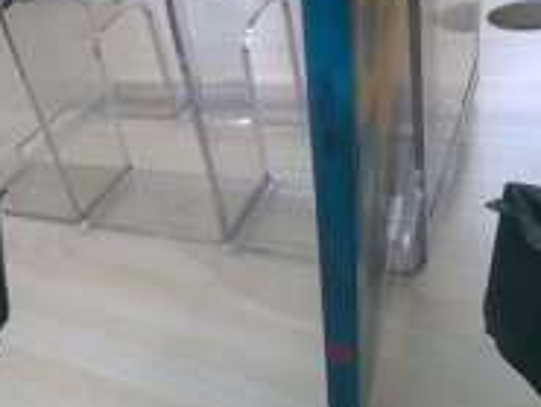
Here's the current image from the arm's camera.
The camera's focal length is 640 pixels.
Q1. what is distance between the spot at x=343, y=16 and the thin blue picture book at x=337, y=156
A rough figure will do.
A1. ~3 centimetres

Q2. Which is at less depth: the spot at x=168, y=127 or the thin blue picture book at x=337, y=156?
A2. the thin blue picture book at x=337, y=156

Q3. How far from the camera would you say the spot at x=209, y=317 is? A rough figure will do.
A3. ~24 centimetres

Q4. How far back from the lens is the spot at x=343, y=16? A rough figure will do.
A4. ~11 centimetres

